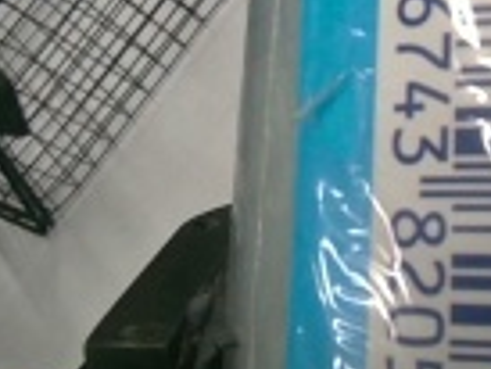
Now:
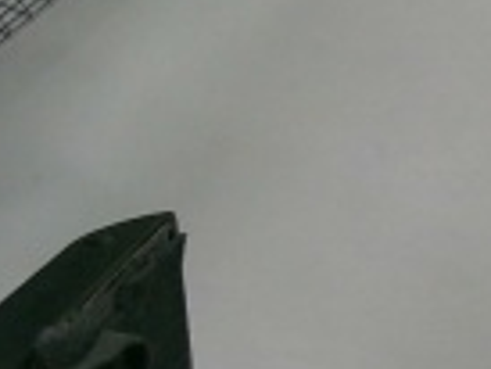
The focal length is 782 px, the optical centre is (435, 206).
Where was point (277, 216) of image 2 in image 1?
out of view
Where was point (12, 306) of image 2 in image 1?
on the gripper
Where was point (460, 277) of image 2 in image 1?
out of view
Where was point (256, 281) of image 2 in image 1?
out of view
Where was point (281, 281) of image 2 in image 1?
out of view
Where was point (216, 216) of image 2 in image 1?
out of view
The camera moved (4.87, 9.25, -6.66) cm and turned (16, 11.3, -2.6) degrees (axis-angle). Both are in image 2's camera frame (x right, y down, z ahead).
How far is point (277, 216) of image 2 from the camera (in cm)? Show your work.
Same point in image 1: out of view, so can't triangulate
Depth by eye: about 25.2 cm
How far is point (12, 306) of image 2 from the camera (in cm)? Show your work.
Same point in image 1: it moves with the camera, so can't triangulate
Depth by eye: about 7.4 cm
